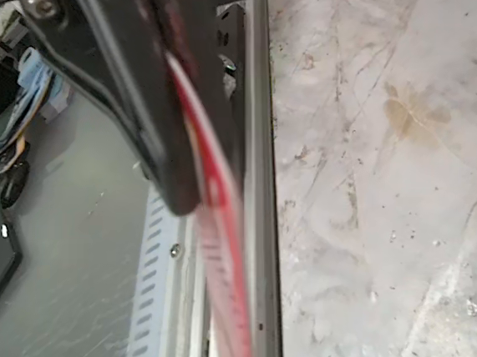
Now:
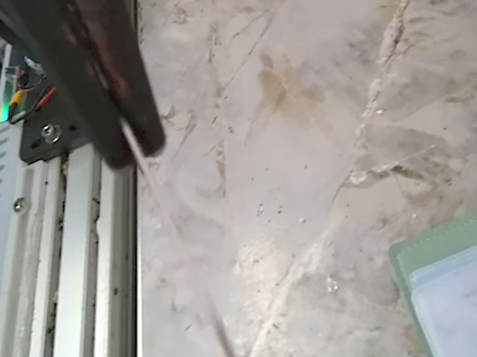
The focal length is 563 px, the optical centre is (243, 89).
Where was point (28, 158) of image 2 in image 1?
[180, 208]
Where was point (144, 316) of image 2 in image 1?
[286, 349]
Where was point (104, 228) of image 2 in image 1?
[247, 267]
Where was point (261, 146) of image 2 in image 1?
[390, 173]
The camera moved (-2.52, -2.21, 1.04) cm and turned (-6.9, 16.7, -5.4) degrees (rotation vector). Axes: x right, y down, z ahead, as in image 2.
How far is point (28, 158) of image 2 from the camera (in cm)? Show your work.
Match in image 1: (180, 208)
Lens distortion: small, but non-square pixels can throw off triangulation
Depth by eye: about 40.1 cm
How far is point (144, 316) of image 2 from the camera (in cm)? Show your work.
Match in image 1: (286, 349)
Lens distortion: small, but non-square pixels can throw off triangulation
Depth by eye: about 30.7 cm
